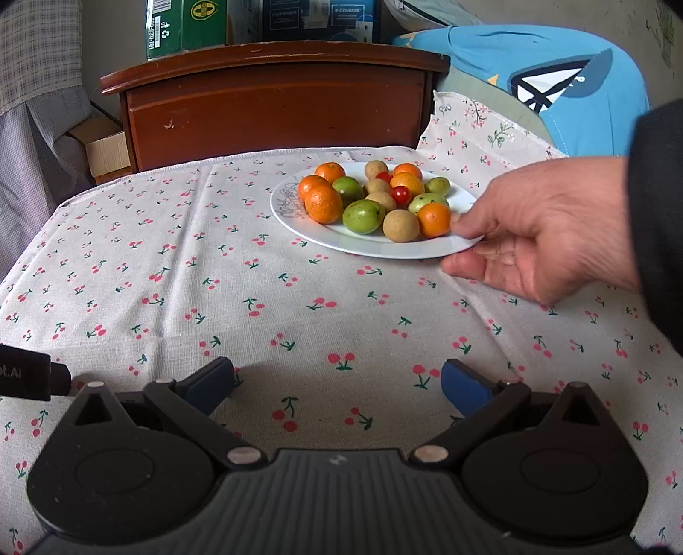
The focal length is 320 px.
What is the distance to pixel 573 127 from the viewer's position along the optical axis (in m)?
0.201

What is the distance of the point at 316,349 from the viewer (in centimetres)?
16.6

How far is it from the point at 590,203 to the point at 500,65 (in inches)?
10.94

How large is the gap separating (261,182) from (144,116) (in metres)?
0.209

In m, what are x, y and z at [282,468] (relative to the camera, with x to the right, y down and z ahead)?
(-0.010, 0.034, 0.052)

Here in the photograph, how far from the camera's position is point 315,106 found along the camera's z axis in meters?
0.386

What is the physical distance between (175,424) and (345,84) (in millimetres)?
442

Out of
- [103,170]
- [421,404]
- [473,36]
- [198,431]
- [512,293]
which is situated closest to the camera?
[198,431]

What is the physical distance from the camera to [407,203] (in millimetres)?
265

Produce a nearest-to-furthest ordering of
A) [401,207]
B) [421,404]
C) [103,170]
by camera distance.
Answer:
1. [421,404]
2. [401,207]
3. [103,170]

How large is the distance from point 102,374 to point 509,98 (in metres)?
0.438

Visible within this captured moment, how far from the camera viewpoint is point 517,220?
0.510 feet

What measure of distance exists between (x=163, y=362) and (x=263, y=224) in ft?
0.515

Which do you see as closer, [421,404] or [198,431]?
[198,431]

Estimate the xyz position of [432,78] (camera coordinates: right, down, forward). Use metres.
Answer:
(0.144, -0.318, 0.391)

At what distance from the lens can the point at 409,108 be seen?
0.415 metres

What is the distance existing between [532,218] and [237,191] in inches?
11.42

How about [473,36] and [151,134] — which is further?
[151,134]

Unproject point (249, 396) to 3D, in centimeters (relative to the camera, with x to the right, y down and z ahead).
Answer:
(-4.2, 5.2, 14.3)

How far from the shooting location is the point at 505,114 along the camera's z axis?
285 millimetres

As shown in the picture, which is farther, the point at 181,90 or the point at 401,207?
the point at 181,90

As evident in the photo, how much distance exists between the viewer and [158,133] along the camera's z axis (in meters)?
0.351

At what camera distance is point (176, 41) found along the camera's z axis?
27.0 centimetres
